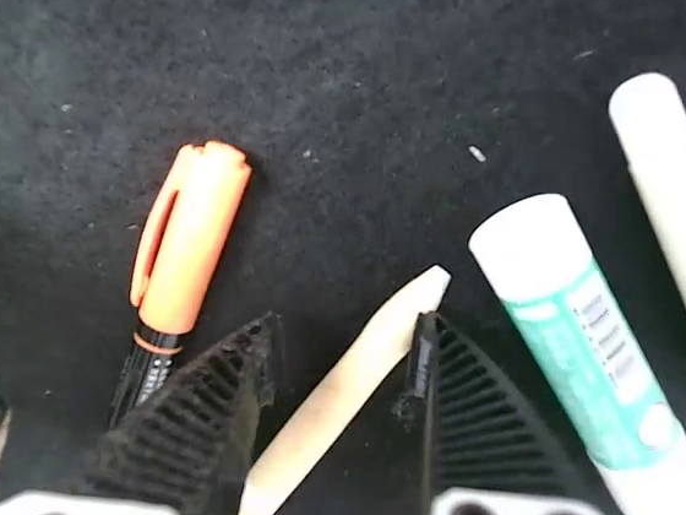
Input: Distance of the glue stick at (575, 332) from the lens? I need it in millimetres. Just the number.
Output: 106
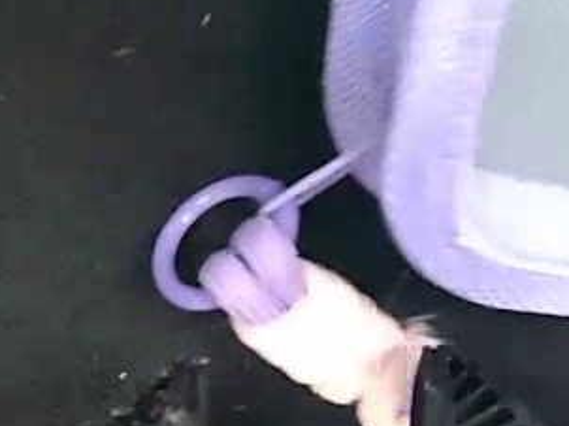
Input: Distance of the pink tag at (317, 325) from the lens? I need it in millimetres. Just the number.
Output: 132
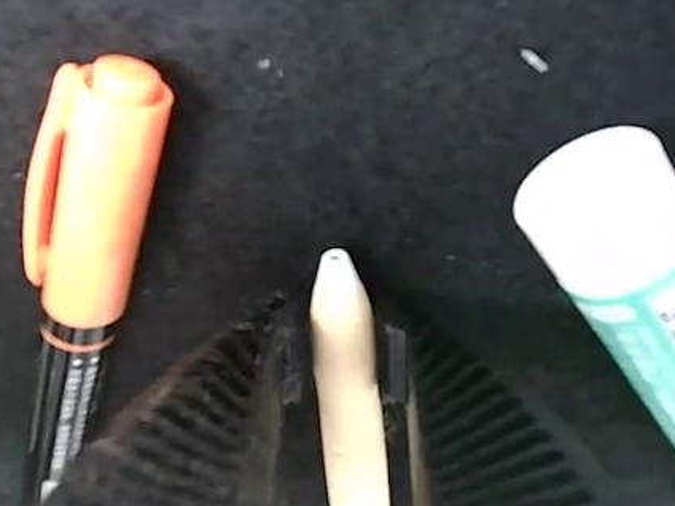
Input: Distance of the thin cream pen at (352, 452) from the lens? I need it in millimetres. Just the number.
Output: 129
